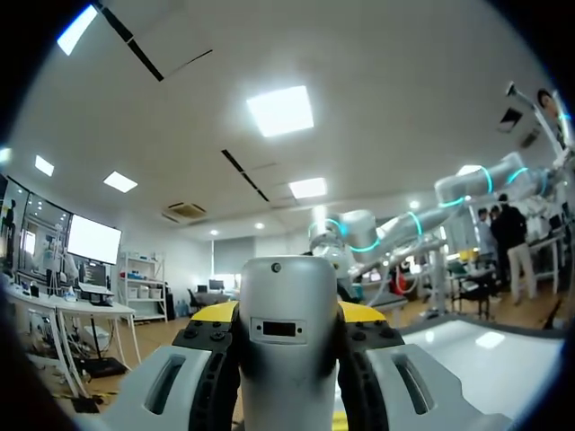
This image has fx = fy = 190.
What's the 3D distance point (208,278) to the probe at (287,358)? Reply in plain English.
I get 6.29 meters.
If you stretched a string from point (359,159) straight to point (224,293), how long would it be? Reply in plain English.
Straight line: 4.99 meters.
Find the difference in distance from the camera, point (135,153) versus the probe at (287,358). Reply in plain English.
Depth difference is 1.76 meters.
Would you say point (359,159) is behind point (157,294), depth-wise, from the camera's view? (Y/N)
N
Compared with point (237,178), is point (208,278) closer to the camera? (Y/N)
N
depth of point (224,293)
Reply in plain English.
5.14 meters from the camera.
Where along the depth axis is point (155,264), counting from the camera? Reply in plain English.
I'd estimate 3.88 meters.
